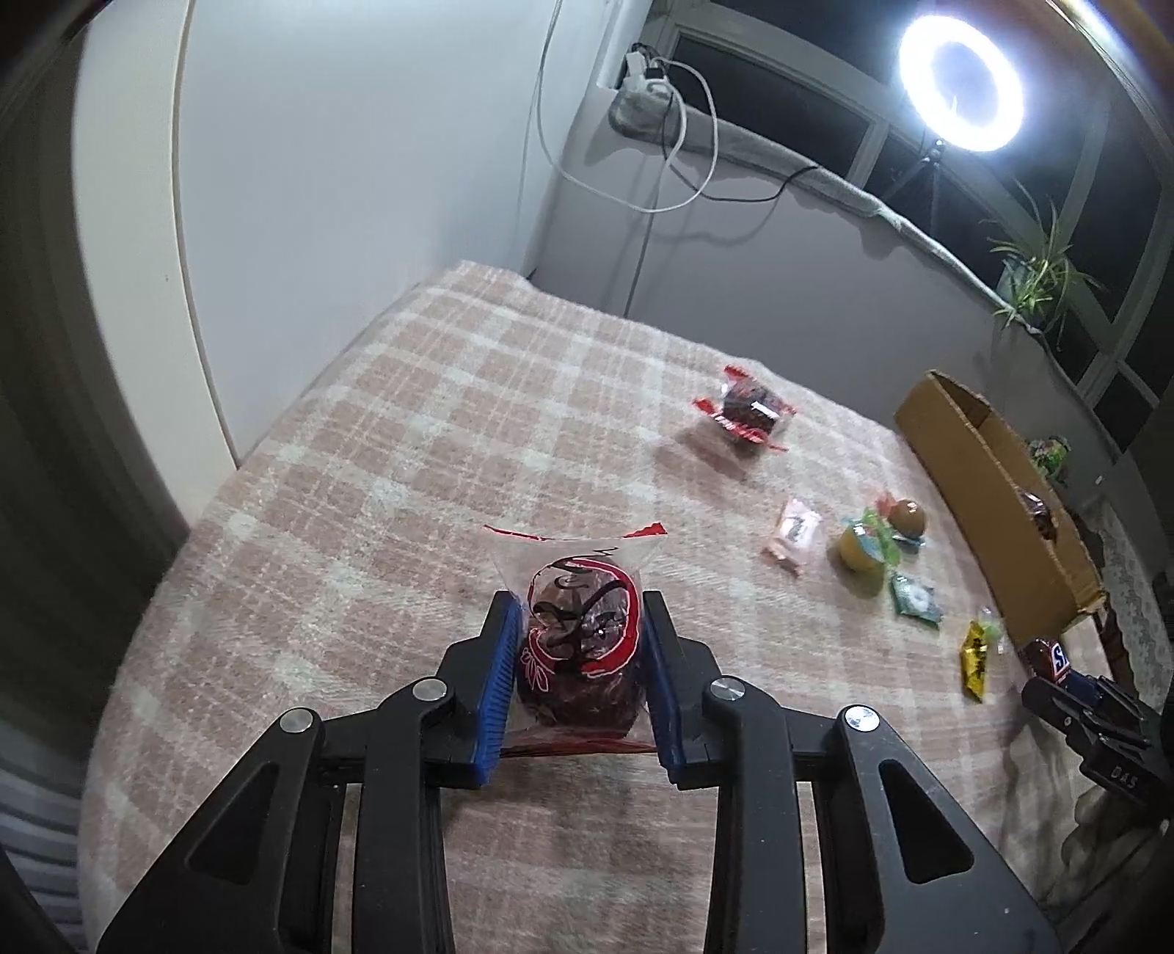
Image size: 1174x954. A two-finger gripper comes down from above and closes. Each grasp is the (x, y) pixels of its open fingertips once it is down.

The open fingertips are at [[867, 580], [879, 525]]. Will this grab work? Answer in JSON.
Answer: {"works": false, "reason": "too_narrow"}

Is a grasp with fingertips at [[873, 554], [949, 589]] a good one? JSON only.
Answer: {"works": false, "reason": "finger_hits_object"}

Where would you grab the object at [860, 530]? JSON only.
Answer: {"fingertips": [[845, 514], [902, 586]]}

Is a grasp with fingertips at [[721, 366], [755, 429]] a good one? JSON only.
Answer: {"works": false, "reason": "finger_hits_object"}

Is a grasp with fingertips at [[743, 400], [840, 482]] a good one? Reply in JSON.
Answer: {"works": false, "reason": "slips"}

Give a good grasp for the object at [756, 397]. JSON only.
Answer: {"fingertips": [[700, 397], [779, 467]]}

